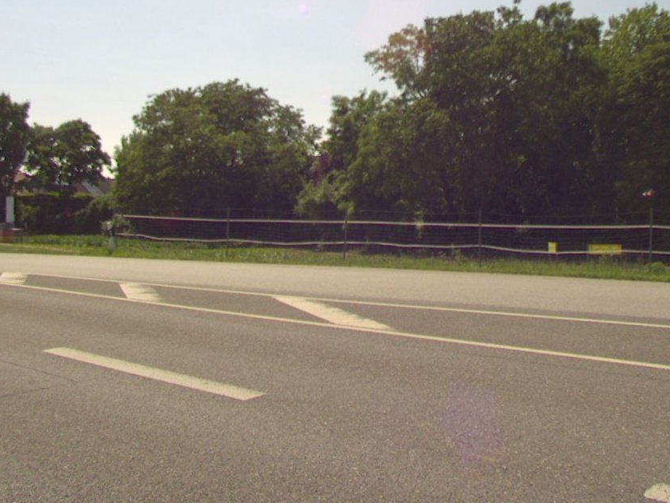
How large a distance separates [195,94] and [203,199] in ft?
42.1

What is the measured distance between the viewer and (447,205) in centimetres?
5169

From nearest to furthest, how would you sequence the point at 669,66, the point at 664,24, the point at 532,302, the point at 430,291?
1. the point at 532,302
2. the point at 430,291
3. the point at 669,66
4. the point at 664,24

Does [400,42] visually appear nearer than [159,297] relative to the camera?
No

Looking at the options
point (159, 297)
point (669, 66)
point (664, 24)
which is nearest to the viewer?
point (159, 297)

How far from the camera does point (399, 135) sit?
1878 inches

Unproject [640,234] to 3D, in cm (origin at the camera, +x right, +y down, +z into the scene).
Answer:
(1673, -92, 4363)

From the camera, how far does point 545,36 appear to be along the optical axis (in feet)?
160

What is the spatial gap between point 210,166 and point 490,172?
2935 centimetres

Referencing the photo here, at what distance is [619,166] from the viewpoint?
46367mm

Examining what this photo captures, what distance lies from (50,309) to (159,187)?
195ft

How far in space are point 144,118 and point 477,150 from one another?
123ft

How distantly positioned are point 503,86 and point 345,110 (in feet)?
42.9

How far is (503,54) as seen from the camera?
46.5 m

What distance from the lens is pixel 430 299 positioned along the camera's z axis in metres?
11.6

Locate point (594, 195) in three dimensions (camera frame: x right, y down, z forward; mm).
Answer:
(15525, -3296, 47619)

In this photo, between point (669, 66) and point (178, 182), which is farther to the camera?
point (178, 182)

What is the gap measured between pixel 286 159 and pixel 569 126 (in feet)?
83.2

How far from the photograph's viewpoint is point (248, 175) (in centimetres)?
6874

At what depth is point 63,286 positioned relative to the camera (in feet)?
45.2

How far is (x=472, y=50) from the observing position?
4625cm

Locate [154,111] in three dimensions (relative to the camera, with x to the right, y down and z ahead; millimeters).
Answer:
(-16345, -12348, 71902)
